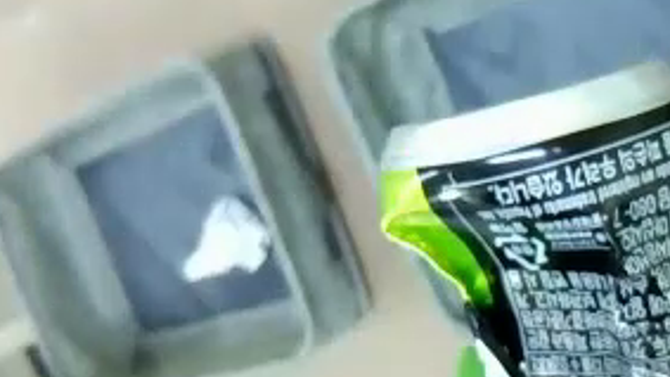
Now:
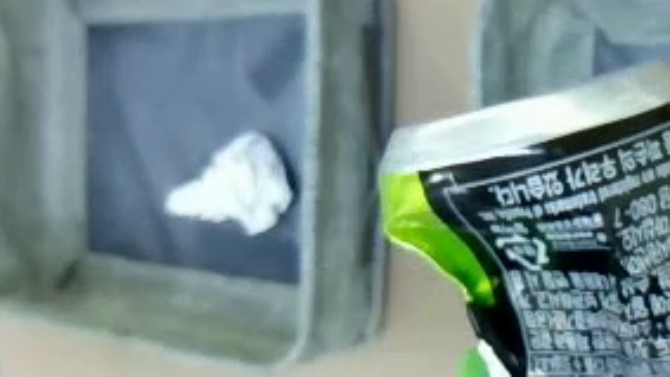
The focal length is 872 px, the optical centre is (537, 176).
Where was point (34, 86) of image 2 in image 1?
[54, 230]
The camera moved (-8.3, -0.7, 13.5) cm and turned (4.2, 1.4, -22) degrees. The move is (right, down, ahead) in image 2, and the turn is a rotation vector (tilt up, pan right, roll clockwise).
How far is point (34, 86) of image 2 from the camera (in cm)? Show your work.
Match in image 1: (54, 230)
Lens distortion: too large to triangulate
Depth ~ 54.0 cm
